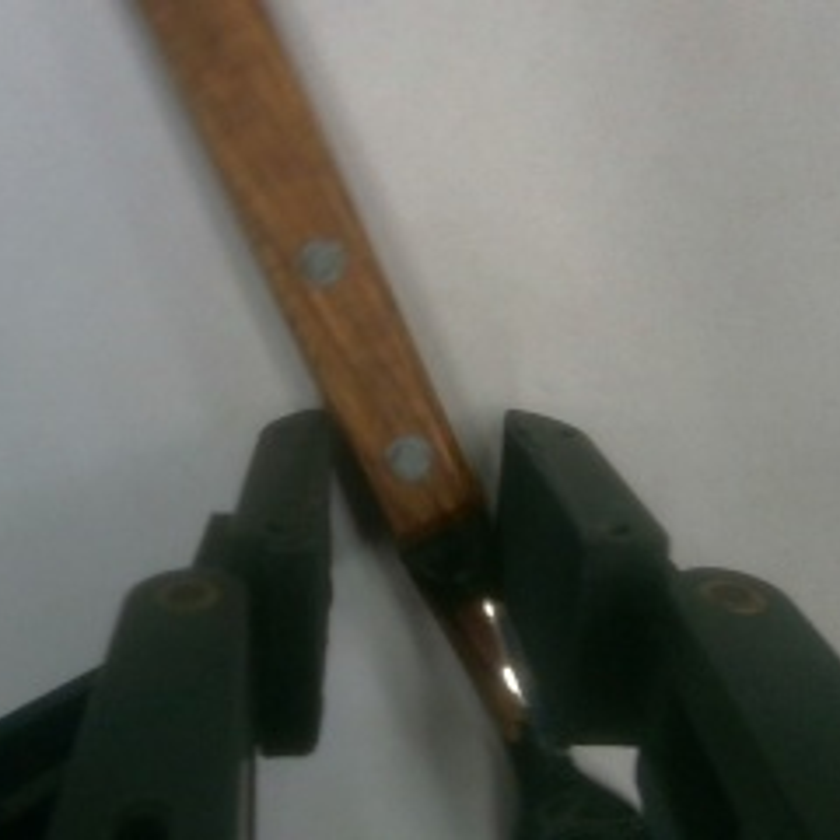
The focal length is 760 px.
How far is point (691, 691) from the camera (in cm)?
6.1
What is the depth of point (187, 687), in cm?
5.6
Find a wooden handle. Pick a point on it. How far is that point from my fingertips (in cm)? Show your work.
Where the fingertips would meet: pixel (409, 464), depth ~ 11.2 cm
Wooden handle: pixel (218, 40), depth ~ 10.2 cm
Ahead = object depth - fingertip depth = 10.2 - 11.2 = -1.0 cm
Right of the fingertips ~ -2.6 cm
Down from the fingertips ~ -5.8 cm
Distance = sqrt(ahead**2 + right**2 + down**2) = sqrt((-1.0)**2 + (-2.6)**2 + (-5.8)**2) = 6.4 cm
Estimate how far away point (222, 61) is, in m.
0.102
